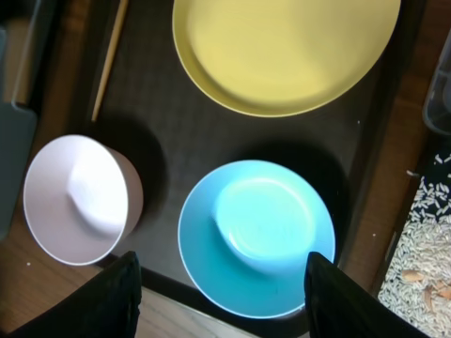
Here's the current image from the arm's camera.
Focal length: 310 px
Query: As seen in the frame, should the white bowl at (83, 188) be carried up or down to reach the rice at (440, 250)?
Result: Down.
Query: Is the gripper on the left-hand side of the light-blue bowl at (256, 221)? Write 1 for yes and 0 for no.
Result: 1
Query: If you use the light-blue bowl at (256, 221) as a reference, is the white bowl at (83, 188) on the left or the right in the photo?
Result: Left.
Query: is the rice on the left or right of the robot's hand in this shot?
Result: Right.
